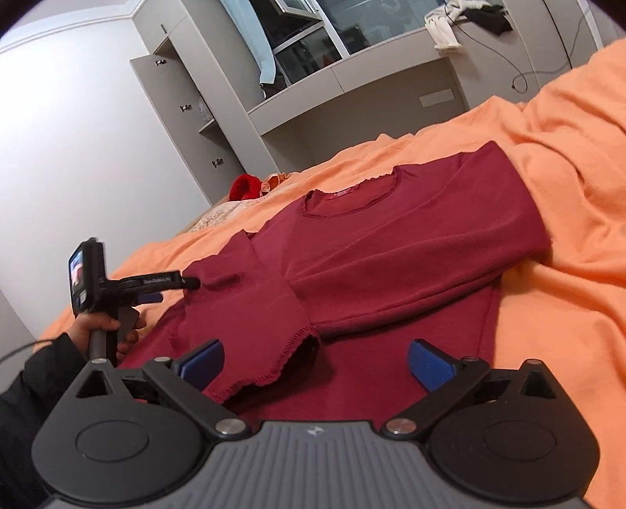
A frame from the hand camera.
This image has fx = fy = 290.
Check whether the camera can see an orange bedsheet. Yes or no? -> yes
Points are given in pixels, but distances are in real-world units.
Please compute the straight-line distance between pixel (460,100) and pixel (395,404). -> roughly 86.9 in
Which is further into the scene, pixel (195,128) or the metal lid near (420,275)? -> I can't find the metal lid in this picture.
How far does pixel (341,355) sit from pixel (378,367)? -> roughly 1.1 in
